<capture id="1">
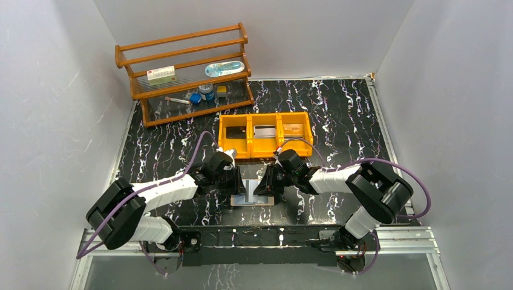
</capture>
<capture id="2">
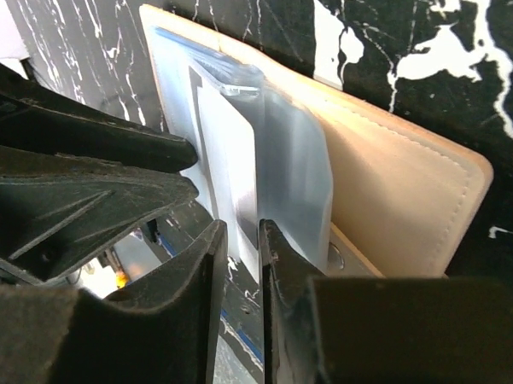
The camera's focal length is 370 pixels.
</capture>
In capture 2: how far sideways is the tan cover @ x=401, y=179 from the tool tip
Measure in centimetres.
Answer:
It comes to 4.5 cm to the right.
